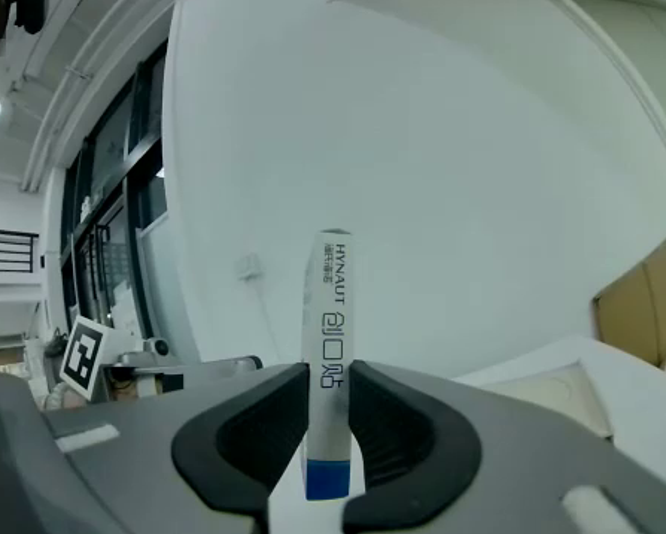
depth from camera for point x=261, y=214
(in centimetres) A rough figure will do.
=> Looks like 79 centimetres.
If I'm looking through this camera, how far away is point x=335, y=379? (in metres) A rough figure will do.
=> 0.10 metres or so.
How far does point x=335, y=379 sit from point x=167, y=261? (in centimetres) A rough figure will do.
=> Just about 179 centimetres.
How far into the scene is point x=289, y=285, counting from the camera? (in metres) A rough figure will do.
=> Its depth is about 0.76 metres.
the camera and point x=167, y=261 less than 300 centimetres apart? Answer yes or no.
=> Yes.
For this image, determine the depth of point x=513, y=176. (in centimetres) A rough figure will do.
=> It's 55 centimetres away.
